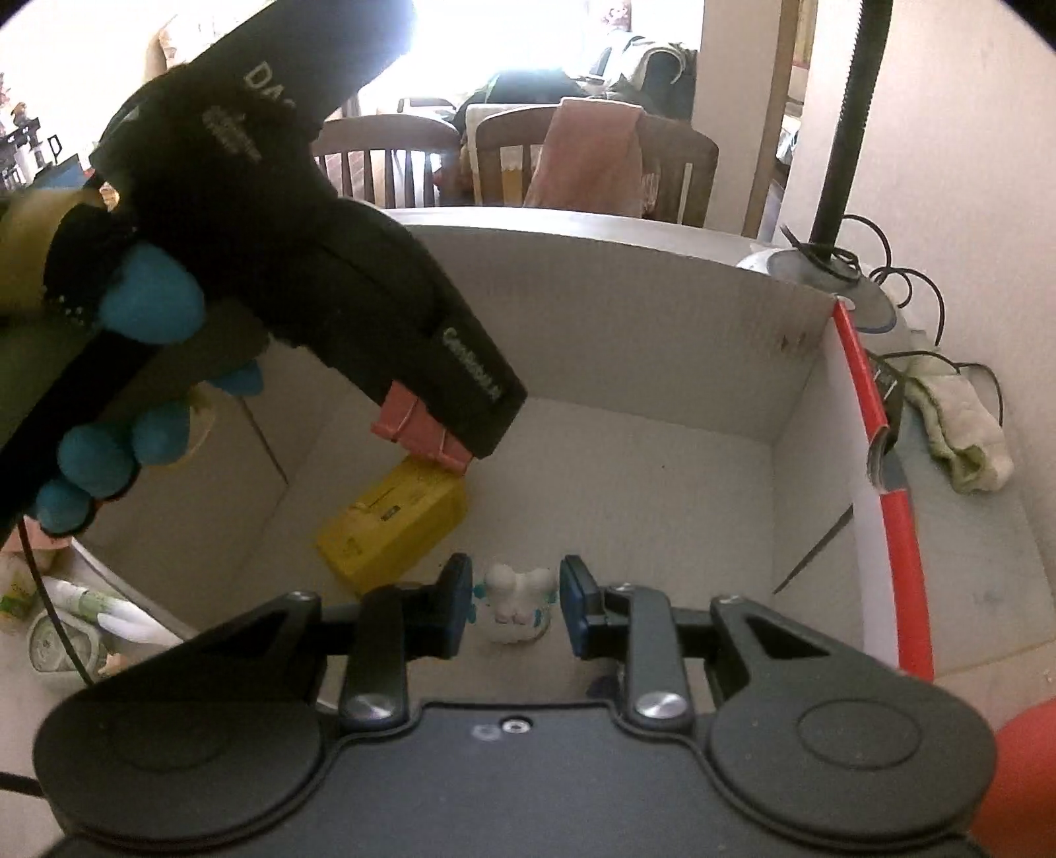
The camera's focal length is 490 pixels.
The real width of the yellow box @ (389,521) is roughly 4 centimetres.
